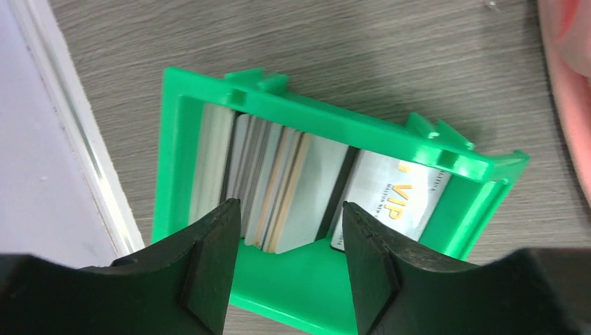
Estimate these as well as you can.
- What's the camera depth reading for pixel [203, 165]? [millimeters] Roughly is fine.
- Close to 170 mm.
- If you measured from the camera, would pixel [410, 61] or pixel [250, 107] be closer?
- Pixel [250, 107] is closer.
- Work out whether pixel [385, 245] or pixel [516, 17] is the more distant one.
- The more distant is pixel [516, 17].
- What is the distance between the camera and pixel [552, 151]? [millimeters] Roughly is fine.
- Somewhere near 181 mm.
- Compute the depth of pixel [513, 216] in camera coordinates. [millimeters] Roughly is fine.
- I'd say 199 mm.
